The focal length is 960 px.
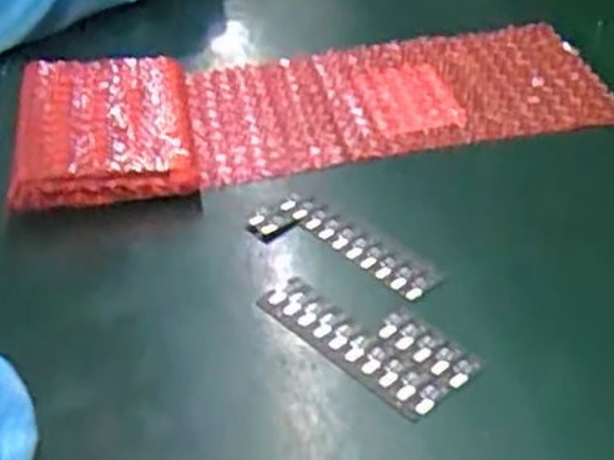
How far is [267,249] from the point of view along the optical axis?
0.470 m

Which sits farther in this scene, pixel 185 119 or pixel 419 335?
pixel 185 119

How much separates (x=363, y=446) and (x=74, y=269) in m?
0.194

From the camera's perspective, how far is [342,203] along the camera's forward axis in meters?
0.493

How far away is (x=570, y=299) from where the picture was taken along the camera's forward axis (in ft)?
1.598

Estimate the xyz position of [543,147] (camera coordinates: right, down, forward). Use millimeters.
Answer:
(127, -44, 517)

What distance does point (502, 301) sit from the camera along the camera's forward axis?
49.8cm

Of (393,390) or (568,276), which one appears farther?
(568,276)

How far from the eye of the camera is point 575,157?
0.506 m

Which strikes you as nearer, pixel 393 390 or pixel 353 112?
pixel 393 390

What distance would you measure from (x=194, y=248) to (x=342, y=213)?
0.076 metres

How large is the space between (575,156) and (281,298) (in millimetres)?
182

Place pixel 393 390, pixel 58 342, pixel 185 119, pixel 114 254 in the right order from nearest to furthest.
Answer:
pixel 393 390 < pixel 58 342 < pixel 114 254 < pixel 185 119

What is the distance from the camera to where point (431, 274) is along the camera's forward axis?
1.443ft

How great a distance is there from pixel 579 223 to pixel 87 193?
250 mm

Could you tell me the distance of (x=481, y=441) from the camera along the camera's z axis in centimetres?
52.1

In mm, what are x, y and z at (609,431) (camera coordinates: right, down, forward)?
(154, 103, 490)

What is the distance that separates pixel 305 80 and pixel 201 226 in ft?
0.470

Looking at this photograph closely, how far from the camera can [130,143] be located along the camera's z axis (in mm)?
530

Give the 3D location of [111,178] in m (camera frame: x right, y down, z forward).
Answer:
(-0.098, -0.026, 0.487)

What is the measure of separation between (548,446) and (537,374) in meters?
0.042

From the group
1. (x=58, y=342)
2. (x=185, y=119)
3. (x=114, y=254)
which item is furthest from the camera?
(x=185, y=119)

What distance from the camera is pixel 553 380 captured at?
1.631 feet
